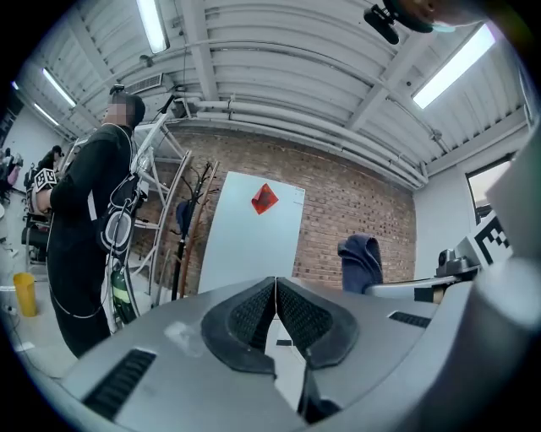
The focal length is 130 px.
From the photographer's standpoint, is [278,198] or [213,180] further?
[213,180]

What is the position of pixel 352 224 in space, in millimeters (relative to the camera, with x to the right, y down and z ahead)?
(1015, 121, 1492)

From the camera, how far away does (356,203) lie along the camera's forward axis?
1.560 m

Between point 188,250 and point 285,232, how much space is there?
0.736m

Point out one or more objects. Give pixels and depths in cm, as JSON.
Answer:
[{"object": "fridge", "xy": [248, 237], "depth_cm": 71.4}]

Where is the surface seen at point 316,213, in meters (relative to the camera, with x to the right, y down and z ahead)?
(0.501, -0.018, 1.456)

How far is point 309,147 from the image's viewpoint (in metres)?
1.648

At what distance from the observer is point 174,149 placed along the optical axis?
3.611 ft

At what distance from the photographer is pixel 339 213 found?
1.498 metres

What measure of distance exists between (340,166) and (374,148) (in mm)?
526

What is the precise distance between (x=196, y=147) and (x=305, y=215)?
5.478 ft

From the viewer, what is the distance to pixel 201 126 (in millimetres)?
1521

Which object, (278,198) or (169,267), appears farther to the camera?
(169,267)

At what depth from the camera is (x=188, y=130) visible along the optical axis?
1.487 m

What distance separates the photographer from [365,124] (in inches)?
52.86

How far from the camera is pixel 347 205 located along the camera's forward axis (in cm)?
153.5

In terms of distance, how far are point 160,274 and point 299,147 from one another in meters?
2.359

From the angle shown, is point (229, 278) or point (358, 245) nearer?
point (358, 245)
